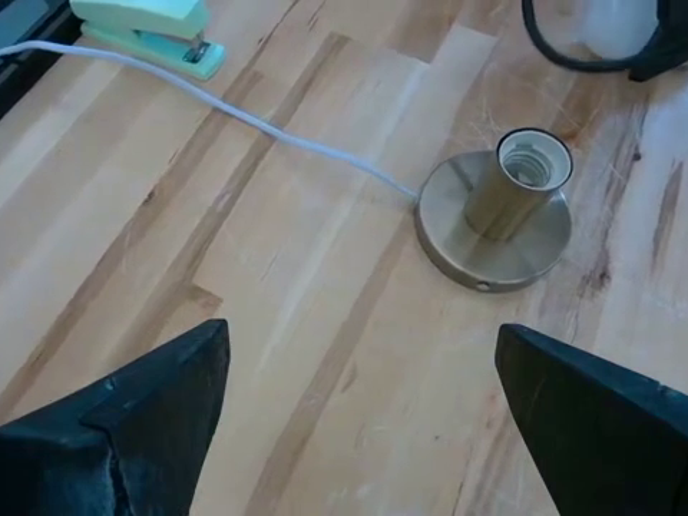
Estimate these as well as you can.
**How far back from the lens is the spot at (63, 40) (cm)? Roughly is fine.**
36 cm.

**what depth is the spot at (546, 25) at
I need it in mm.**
407 mm.

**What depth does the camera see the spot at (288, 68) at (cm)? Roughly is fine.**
37 cm.

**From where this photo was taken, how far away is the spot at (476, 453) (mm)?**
269 mm.

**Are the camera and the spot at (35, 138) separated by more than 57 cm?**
No.

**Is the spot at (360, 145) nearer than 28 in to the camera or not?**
Yes.

